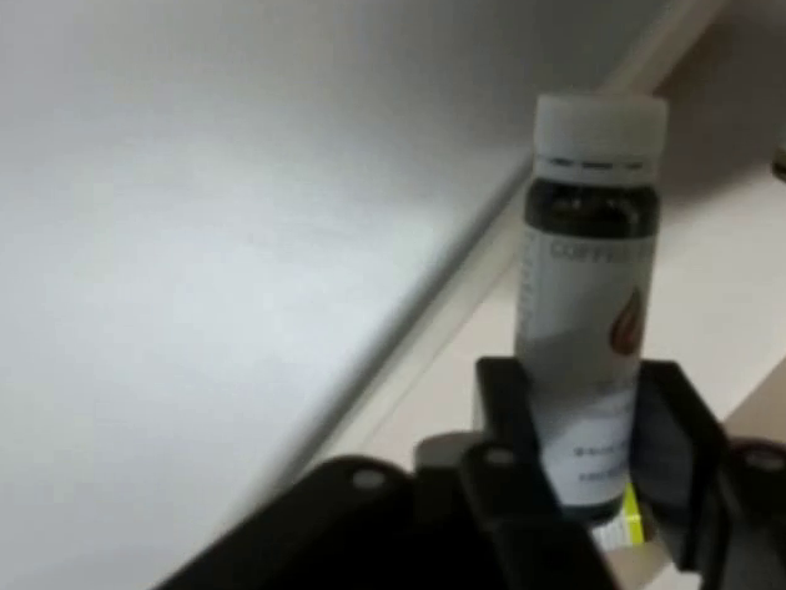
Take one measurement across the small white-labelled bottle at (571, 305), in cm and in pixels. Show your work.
True size ≈ 2.2 cm
Opposite edges: (518, 301), (646, 311)
Size in the image = √((646 - 518)² + (311 - 301)²) = 128 px
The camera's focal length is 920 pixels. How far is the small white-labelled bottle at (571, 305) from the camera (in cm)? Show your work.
Depth = focal length · true size / size in the image = 920 · 2.2 / 128 = 15.8 cm
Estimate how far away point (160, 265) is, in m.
0.242
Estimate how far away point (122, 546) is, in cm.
28.2
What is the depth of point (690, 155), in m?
0.225
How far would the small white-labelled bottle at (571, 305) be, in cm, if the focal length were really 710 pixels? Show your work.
Depth = focal length · true size / size in the image = 710 · 2.2 / 128 = 12.2 cm
